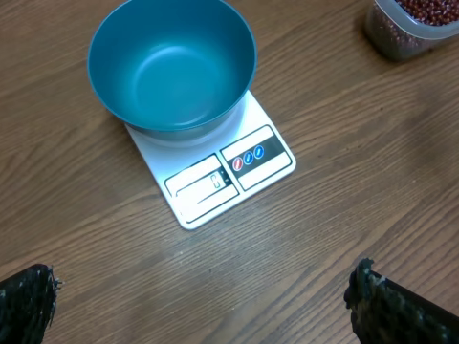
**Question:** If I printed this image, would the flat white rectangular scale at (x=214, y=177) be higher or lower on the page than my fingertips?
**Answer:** In the image, the flat white rectangular scale at (x=214, y=177) appears higher than the fingertips.

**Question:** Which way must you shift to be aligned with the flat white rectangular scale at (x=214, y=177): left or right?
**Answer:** Right, I think.

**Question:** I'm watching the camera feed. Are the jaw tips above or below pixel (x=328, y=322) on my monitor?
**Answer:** In the photo, the jaw tips are above pixel (x=328, y=322).

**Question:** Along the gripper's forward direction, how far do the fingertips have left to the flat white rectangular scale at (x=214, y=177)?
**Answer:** Around 9.5 inches to go.

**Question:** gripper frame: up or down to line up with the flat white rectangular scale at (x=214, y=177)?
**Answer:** Move down.

